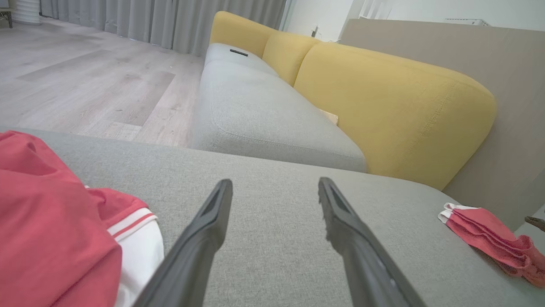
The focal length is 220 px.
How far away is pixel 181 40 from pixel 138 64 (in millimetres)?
1450

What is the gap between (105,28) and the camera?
9.679 feet

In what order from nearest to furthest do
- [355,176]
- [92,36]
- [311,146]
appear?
1. [355,176]
2. [311,146]
3. [92,36]

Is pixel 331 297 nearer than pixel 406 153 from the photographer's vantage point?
Yes

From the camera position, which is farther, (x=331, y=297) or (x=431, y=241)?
(x=431, y=241)

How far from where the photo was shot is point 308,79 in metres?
1.447

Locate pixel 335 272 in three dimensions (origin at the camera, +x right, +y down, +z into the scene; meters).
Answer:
(0.068, 0.127, 0.225)

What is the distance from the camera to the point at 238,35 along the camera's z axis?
2590 millimetres

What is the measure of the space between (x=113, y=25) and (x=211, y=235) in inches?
156.95

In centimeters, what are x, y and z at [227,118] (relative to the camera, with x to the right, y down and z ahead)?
(-12.8, -9.6, 62.4)

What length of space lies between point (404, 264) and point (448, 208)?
244 mm

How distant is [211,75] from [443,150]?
3.288 feet

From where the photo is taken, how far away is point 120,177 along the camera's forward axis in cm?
26.0

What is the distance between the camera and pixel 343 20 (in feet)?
5.758

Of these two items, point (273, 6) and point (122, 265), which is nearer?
point (122, 265)

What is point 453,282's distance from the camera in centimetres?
26.6

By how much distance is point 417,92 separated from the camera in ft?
2.277

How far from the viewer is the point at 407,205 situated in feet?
1.374

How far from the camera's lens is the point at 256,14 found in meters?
3.319

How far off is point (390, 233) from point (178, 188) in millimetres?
304

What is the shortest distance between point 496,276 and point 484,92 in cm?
59.0

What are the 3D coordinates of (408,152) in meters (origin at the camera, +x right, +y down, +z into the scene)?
(0.439, -0.004, 0.698)

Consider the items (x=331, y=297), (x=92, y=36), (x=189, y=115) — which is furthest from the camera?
(x=92, y=36)
